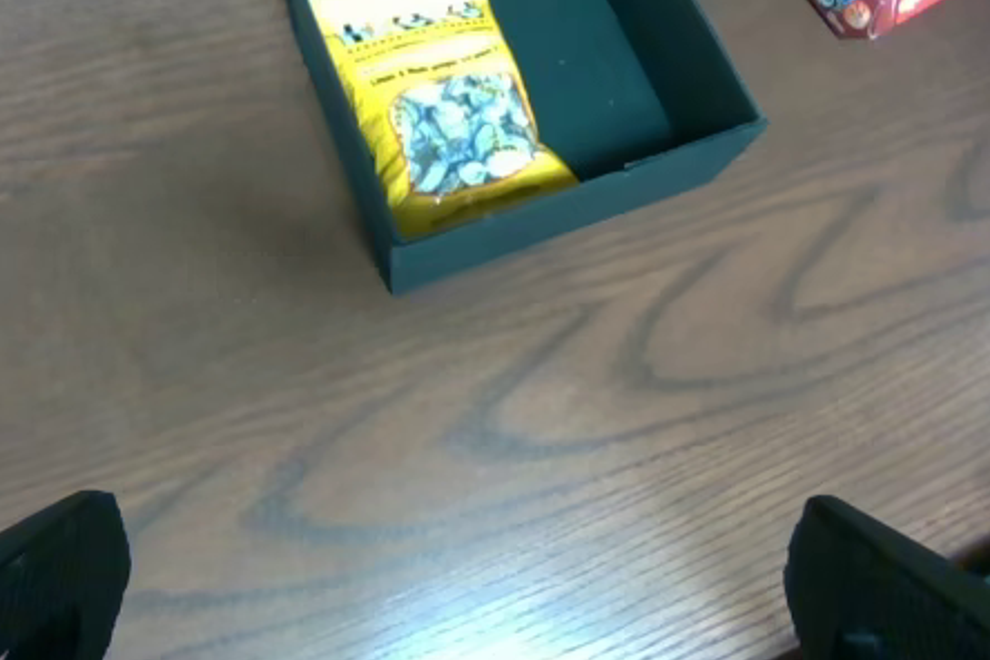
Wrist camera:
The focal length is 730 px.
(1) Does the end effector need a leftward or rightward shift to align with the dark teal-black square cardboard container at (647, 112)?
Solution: Right
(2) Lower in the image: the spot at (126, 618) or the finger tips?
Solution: The spot at (126, 618)
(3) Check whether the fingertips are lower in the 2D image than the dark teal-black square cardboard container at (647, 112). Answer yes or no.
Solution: Yes
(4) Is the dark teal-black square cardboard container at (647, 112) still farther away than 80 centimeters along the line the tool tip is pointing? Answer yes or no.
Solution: No
